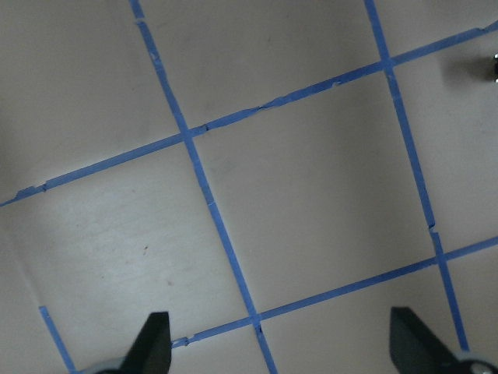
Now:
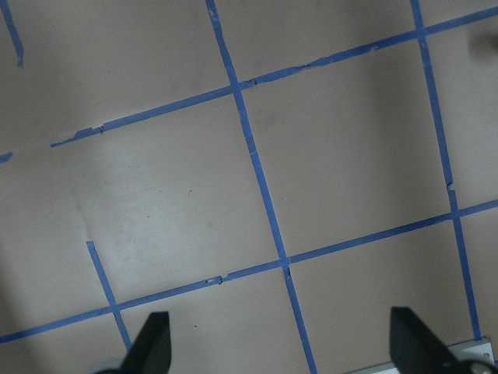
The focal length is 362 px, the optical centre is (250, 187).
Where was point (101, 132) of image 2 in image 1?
[44, 190]
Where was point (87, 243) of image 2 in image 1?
[40, 308]
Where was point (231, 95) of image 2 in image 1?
[182, 143]
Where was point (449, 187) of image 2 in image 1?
[431, 229]
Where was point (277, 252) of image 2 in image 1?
[246, 309]
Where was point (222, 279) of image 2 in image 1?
[188, 340]
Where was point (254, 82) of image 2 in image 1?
[206, 128]
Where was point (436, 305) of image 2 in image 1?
hidden
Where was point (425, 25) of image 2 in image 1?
[391, 55]
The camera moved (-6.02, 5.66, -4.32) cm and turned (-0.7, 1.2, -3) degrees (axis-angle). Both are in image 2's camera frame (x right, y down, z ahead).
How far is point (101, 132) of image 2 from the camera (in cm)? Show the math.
Same point in image 1: (44, 190)
Lens distortion: small
Without the rotation = (44, 190) rotated by (0.7, -1.2, 3) degrees = (34, 174)
Parallax in x = 34 − 101 = -67 px
Pixels from centre = 34 − 250 = -216 px
Depth = (focal length × move right − pixels from centre × move ahead) / parallax = (362 × (-6.02) − (-216) × (-4.32)) / (-67) = (-2179.24 − 933.12) / (-67) = -3112.36 / (-67) = 46.5 cm
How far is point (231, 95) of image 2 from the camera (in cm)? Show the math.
Same point in image 1: (182, 143)
Lens distortion: small
Without the rotation = (182, 143) rotated by (0.7, -1.2, 3) degrees = (177, 135)
Parallax in x = 177 − 231 = -54 px
Pixels from centre = 177 − 250 = -73 px
Depth = (focal length × move right − pixels from centre × move ahead) / parallax = (362 × (-6.02) − (-73) × (-4.32)) / (-54) = (-2179.24 − 315.36) / (-54) = -2494.6 / (-54) = 46.2 cm
